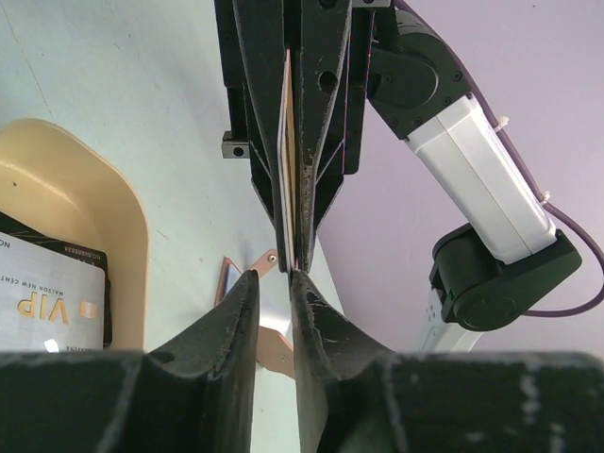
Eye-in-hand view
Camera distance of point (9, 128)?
17.5 cm

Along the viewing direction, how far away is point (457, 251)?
42.9 cm

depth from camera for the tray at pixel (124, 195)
24.1 cm

